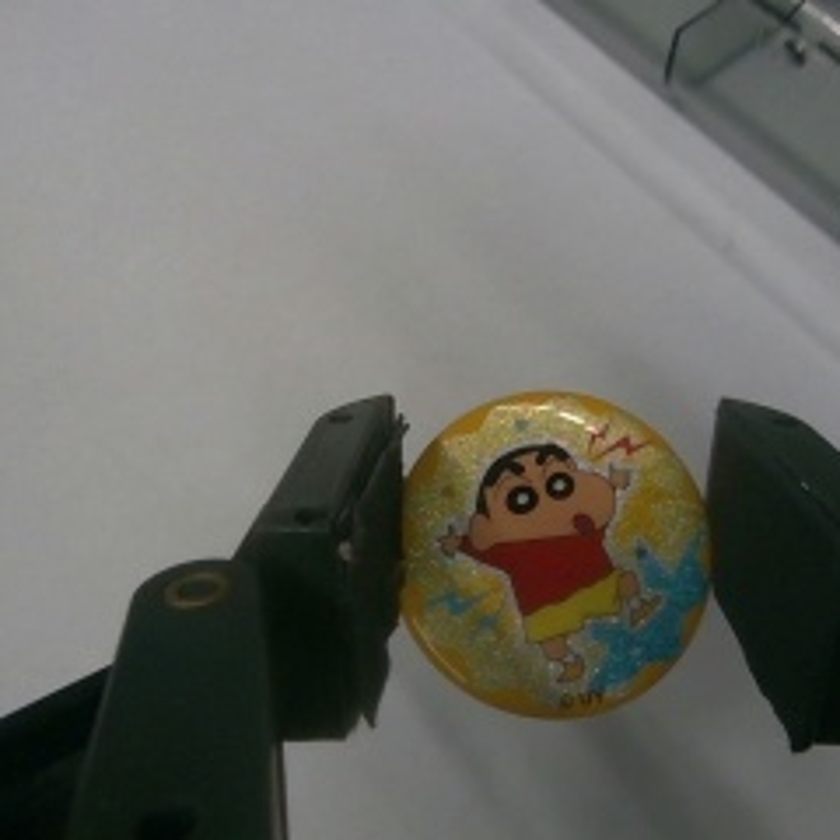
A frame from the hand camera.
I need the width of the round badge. Looks like 3.5 cm.
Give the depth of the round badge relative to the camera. Close to 8.7 cm.
